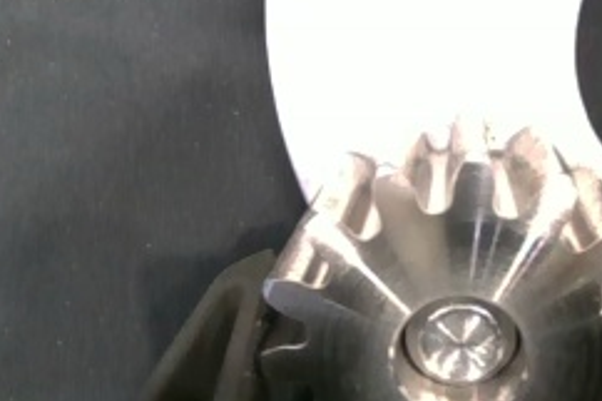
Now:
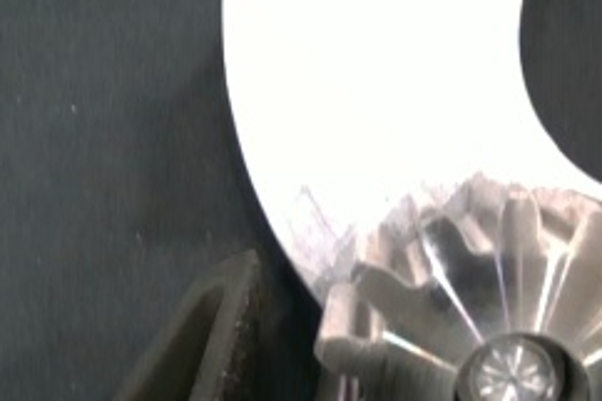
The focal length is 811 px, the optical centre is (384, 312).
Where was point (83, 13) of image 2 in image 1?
out of view
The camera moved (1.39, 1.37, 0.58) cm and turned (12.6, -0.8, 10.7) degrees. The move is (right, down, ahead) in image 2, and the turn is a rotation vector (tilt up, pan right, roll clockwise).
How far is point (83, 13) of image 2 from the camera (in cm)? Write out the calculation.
Same point in image 1: out of view, so can't triangulate
Depth by eye ≈ 12.7 cm
